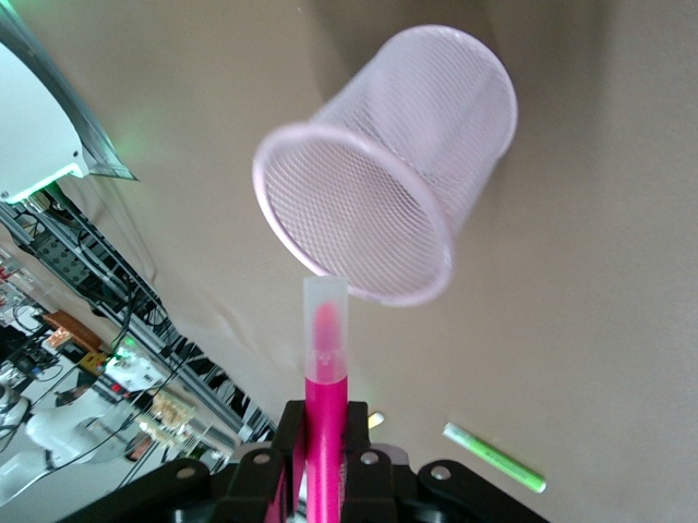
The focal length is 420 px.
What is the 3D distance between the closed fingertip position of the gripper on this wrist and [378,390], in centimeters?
40.8

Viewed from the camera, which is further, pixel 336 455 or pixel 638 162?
pixel 638 162

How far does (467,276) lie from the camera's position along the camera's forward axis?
0.30m

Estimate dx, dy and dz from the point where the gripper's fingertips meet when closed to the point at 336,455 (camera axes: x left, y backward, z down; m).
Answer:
(-0.005, 0.016, 0.005)

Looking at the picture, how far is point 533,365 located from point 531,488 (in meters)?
0.29

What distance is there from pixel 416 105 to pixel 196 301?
607mm

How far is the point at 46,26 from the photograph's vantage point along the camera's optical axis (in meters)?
0.35

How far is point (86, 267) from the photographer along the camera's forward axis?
128.7 cm

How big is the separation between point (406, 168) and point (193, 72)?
233 mm

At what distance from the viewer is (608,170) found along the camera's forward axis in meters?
0.20

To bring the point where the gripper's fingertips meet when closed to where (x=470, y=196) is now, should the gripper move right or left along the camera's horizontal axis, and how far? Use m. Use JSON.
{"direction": "right", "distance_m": 0.058}

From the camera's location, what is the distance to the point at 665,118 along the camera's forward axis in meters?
0.17

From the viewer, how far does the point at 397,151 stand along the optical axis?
0.14m

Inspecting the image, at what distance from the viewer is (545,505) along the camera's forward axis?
546 mm

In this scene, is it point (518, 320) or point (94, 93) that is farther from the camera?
point (94, 93)

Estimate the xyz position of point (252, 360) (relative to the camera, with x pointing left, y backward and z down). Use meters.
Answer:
(0.183, -0.774, 0.172)

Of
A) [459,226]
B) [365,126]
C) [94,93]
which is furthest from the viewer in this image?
[94,93]

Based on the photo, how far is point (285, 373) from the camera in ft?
2.38

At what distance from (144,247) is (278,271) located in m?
0.29

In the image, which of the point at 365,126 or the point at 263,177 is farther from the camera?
the point at 263,177

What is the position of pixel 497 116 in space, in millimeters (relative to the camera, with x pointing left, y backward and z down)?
(-65, -187, -67)

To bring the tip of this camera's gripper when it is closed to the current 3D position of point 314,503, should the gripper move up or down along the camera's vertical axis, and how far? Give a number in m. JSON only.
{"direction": "down", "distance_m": 0.024}

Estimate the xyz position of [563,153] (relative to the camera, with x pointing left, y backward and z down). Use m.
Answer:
(-0.101, -0.202, -0.054)

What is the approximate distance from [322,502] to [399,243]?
0.11 m

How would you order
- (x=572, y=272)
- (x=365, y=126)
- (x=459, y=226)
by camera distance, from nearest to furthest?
(x=365, y=126) < (x=459, y=226) < (x=572, y=272)

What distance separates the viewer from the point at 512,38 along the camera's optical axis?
17.7cm

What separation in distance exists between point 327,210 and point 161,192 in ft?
1.05
